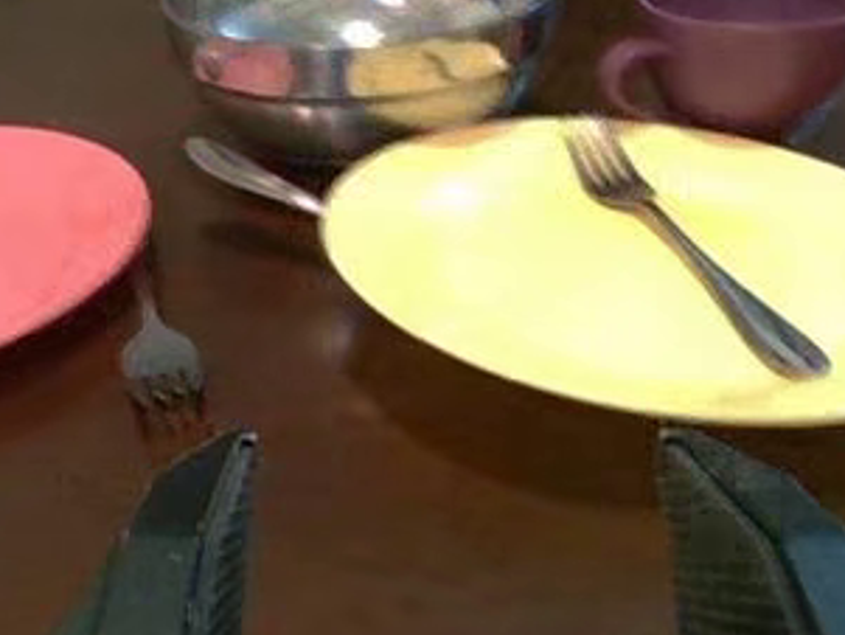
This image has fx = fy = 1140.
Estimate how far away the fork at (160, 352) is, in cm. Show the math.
Actual size ≈ 2.5 cm
Endpoints: (122, 352), (197, 352)
Size in the image = 197 - 122 = 75 px
Depth = focal length × actual size / size in the image = 1140 × 2.5 / 75 = 38.0 cm
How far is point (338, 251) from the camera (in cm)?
36.1
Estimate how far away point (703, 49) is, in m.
0.44
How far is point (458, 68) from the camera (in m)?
0.43
